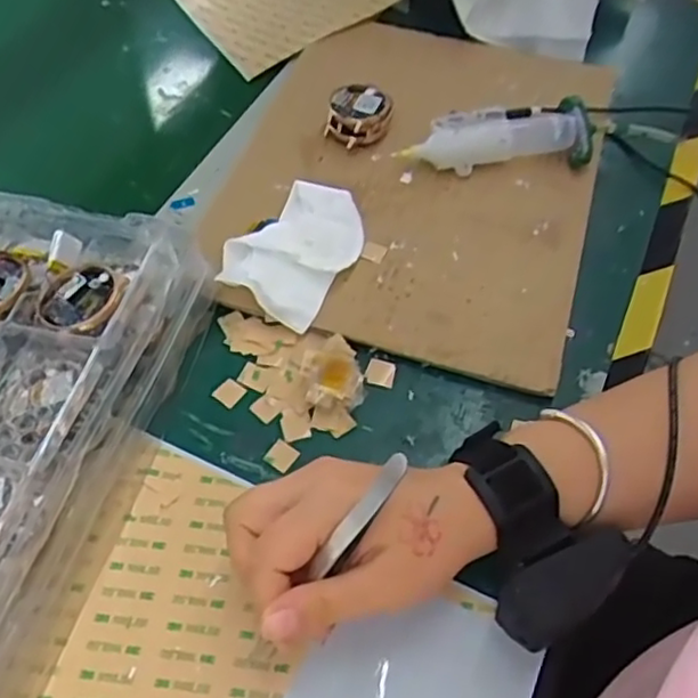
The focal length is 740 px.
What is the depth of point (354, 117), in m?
0.53
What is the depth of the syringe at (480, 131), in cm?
53.3
